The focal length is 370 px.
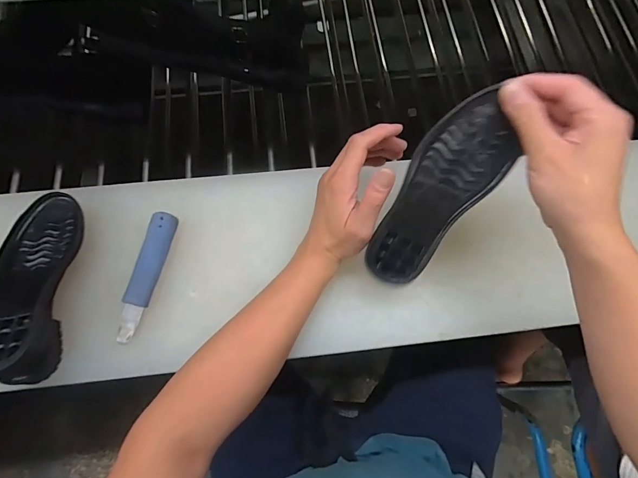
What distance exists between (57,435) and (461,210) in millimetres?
1592

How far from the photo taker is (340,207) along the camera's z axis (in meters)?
0.376

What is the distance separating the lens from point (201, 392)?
1.116 feet

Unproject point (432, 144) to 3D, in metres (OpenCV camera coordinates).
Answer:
(0.108, -0.090, 0.344)

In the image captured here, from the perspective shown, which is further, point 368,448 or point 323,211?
point 368,448

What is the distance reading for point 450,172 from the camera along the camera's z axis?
34.9cm

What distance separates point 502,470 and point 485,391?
0.748m

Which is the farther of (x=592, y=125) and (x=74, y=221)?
(x=74, y=221)

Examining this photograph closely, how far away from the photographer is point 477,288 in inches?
17.73

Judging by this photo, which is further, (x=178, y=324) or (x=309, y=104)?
(x=309, y=104)

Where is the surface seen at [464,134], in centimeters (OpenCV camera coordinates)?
(13.5, -9.7, 33.6)

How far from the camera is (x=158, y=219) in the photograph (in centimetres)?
45.9

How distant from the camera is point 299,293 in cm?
39.7

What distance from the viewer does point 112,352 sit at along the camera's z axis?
42.4cm

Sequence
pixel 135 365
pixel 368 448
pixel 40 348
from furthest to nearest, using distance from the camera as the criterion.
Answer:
1. pixel 368 448
2. pixel 135 365
3. pixel 40 348

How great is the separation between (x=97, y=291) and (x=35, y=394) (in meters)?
1.198

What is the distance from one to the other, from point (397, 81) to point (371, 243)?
2.117 feet

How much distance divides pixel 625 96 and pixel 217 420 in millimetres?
796

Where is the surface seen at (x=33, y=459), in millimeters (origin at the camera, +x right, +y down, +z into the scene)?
(-973, 752, 1292)

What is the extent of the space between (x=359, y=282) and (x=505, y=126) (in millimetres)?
222

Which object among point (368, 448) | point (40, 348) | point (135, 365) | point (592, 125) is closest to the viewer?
point (592, 125)

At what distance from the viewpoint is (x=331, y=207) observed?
1.259 feet

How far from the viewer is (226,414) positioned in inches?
13.78
